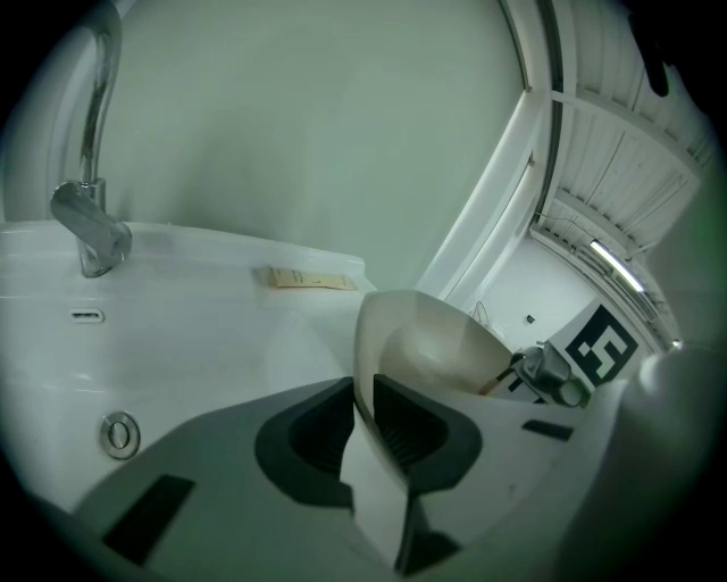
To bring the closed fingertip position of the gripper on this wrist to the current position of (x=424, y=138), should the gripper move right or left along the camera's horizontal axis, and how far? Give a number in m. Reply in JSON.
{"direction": "right", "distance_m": 0.205}

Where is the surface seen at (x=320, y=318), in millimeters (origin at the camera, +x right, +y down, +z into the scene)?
(-70, 45, 273)

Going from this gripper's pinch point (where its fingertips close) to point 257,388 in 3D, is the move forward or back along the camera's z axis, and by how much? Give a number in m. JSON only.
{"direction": "forward", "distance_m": 0.044}

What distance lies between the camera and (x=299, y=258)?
32.2 centimetres

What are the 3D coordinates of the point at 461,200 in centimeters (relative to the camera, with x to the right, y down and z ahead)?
(58.4, -53.9, 87.2)

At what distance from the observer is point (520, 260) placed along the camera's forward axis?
211.8 cm

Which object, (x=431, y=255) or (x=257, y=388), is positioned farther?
(x=431, y=255)

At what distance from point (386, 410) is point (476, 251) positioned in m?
1.226

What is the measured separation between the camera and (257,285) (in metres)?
0.247

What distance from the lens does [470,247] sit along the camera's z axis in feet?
3.144

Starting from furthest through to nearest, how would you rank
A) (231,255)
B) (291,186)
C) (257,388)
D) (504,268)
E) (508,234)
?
(504,268), (508,234), (291,186), (231,255), (257,388)

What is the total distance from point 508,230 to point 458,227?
114.8 cm

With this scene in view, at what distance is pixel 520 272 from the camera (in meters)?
2.090

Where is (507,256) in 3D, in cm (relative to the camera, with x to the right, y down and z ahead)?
(210.2, -50.9, 206.0)

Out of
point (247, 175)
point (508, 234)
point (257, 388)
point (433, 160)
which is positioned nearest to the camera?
point (257, 388)

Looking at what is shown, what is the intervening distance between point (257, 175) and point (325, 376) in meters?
0.412

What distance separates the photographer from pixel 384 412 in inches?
3.37

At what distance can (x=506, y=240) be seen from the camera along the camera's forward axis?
154.4 centimetres

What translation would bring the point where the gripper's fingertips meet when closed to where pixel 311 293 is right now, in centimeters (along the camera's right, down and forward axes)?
(-10.2, -4.8, 19.3)

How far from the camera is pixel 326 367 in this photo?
0.217m

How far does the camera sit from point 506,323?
2.178 metres

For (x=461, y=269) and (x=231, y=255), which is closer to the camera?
(x=231, y=255)

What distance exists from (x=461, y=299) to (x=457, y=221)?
1.213 m

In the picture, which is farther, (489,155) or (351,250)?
(489,155)

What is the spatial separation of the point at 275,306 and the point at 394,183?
0.547m

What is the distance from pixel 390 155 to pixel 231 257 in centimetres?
52.0

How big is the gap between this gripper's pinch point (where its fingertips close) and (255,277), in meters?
0.247
